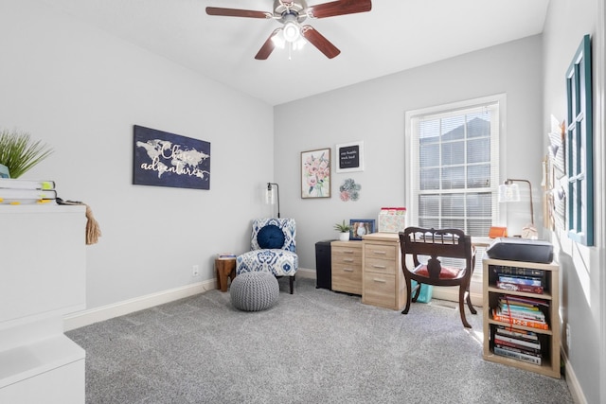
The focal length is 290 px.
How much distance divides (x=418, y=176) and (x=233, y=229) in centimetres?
252

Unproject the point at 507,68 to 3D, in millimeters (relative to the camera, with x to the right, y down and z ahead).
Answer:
(2093, -1369, 2977)

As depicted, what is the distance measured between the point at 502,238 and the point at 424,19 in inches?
78.9

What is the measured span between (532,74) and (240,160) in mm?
3478

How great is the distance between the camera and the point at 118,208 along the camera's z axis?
111 inches

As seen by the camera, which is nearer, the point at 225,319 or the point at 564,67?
the point at 564,67

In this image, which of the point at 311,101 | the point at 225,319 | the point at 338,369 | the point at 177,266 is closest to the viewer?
the point at 338,369

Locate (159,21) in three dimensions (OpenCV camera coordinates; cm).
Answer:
(-128, -162, 260)

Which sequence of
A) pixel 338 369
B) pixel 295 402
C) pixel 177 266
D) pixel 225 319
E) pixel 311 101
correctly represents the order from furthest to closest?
pixel 311 101
pixel 177 266
pixel 225 319
pixel 338 369
pixel 295 402

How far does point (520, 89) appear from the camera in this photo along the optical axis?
2.91m

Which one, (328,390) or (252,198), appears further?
(252,198)

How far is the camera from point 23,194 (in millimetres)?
1030

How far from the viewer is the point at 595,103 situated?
1297mm

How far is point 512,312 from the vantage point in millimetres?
1977

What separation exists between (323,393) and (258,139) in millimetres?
3574

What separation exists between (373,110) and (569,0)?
2.15 metres

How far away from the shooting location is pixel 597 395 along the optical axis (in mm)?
1265

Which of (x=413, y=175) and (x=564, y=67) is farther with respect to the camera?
(x=413, y=175)

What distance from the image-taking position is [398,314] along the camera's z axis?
2.86 m

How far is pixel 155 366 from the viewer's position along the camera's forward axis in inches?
76.0

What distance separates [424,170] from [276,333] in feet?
8.24

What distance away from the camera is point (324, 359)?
2012 mm

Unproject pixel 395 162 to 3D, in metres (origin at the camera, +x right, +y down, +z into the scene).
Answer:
(1.16, -0.50, 3.63)
